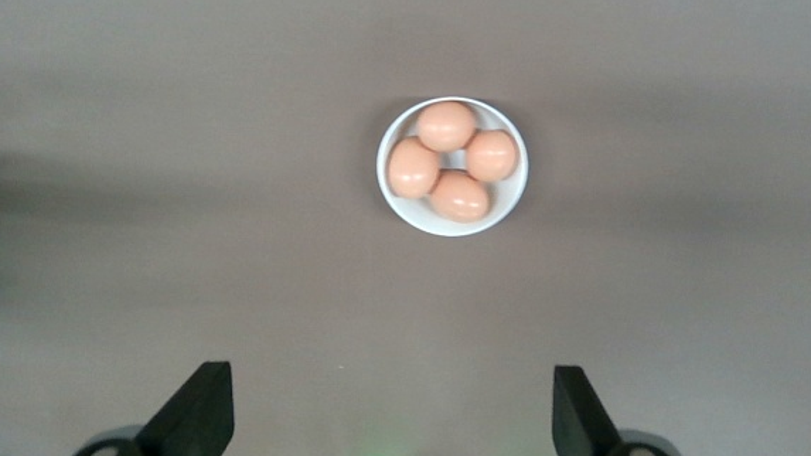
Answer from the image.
how to center the jaws on the brown egg near (460, 197)? left or right, up or down, how much
Answer in millimetres. 35 millimetres to the right, 11 millimetres up.
Give the distance from the end effector fingertips to the bowl near (416, 211). Answer in millimetres. About 302 millimetres.
Is the brown egg near (460, 197) beyond where the jaws end up after a 500 millimetres advance along their pointing direction? No.
